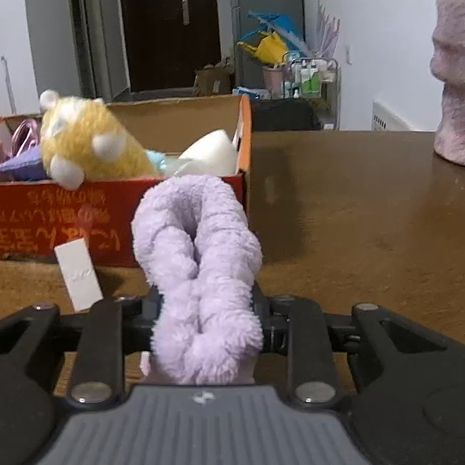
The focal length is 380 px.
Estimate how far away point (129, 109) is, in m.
0.445
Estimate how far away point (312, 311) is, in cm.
9.2
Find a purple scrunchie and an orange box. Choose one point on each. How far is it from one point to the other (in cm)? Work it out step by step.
Purple scrunchie: pixel (199, 257), depth ≈ 12.6 cm
Orange box: pixel (10, 226), depth ≈ 25.9 cm
Difference in the image plane ≈ 14.4 cm
Depth difference = 25.9 − 12.6 = 13.3 cm
Straight-line distance = √(difference in the image plane² + depth difference²) = √(14.4² + 13.3²) = 19.6 cm
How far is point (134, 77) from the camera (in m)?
4.723
